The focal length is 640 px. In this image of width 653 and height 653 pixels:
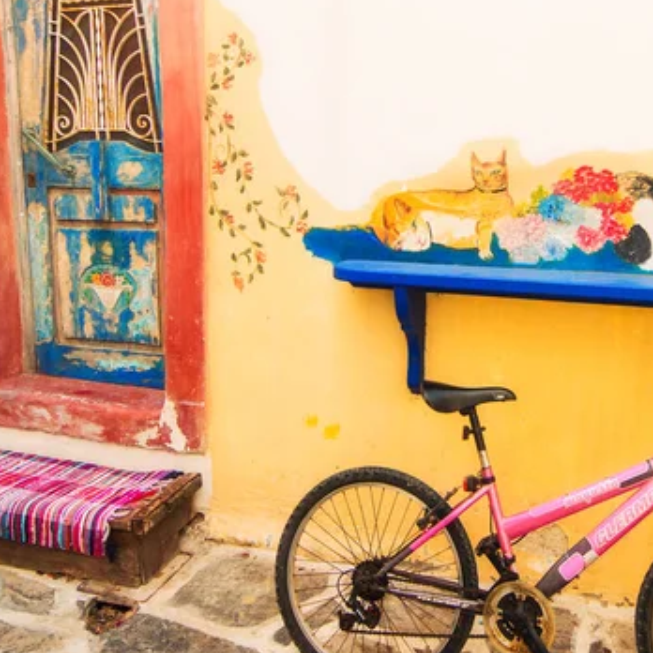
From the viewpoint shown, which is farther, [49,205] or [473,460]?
[49,205]

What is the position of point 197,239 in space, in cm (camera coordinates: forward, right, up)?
(293, -57, 40)

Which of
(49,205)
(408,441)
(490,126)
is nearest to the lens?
(490,126)

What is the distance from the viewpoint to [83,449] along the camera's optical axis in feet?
11.4

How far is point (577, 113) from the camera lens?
2.28m

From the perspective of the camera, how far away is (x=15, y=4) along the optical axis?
3.33 metres

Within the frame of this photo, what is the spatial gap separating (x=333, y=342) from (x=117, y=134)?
1.57 meters

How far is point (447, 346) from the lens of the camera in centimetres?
269

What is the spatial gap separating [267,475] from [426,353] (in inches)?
38.3

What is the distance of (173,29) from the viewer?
2.75 metres

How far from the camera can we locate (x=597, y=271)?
2367 mm

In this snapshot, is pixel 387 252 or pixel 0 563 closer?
pixel 387 252

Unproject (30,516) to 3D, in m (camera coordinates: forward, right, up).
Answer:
(3.00, -1.23, -0.78)

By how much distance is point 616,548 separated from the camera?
2.61 metres

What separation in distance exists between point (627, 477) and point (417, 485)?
70cm

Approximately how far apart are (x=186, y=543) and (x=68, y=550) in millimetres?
497

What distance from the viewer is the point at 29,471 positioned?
3.35 metres

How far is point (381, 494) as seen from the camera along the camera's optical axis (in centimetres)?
288

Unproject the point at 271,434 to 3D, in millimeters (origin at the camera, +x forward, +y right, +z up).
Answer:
(3067, -237, -477)

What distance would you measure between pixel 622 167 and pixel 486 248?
0.60 meters

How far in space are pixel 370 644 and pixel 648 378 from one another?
146cm

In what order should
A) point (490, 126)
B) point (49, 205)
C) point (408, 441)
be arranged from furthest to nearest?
point (49, 205), point (408, 441), point (490, 126)

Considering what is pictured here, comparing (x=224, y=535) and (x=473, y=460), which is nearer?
(x=473, y=460)
